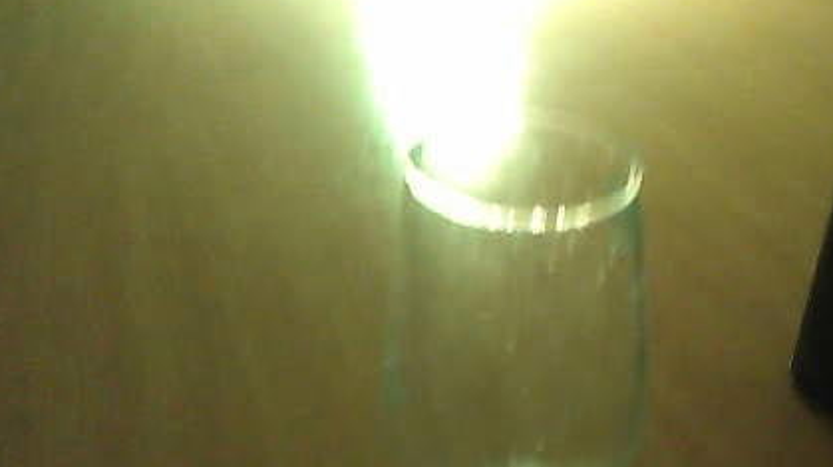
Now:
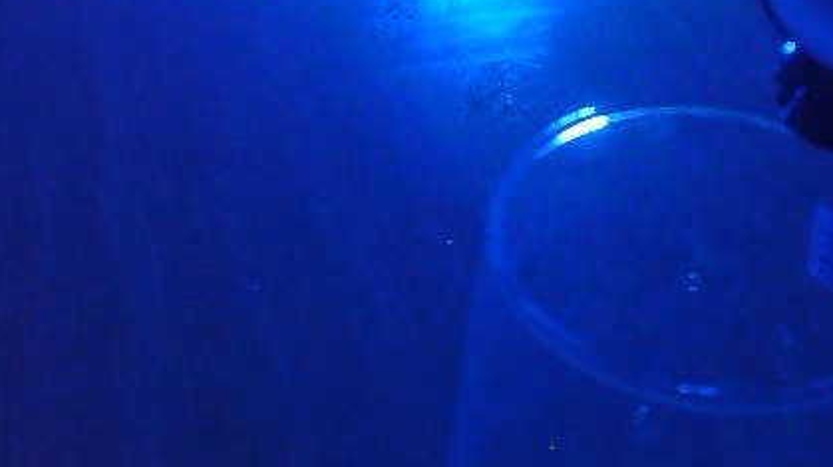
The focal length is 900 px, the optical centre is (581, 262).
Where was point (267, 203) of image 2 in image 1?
[263, 288]
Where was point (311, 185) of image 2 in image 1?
[299, 276]
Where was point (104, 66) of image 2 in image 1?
[133, 189]
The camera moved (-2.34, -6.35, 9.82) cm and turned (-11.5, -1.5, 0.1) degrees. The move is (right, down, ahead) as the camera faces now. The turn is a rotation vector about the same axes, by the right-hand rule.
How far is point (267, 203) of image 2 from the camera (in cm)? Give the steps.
Same point in image 1: (263, 288)
Lens distortion: small
Corrected for the turn = (263, 288) rotated by (11.5, 1.5, -0.1) degrees = (285, 107)
Shift in y = 107 - 203 = -96 px
Pixels from centre = 107 - 262 = -155 px
Depth = (focal length * move down - pixels from centre * move ahead) / shift = (900 * (-6.35) - (-155) * 9.82) / (-96) = (-5715 - (-1522.1)) / (-96) = -4192.9 / (-96) = 43.7 cm
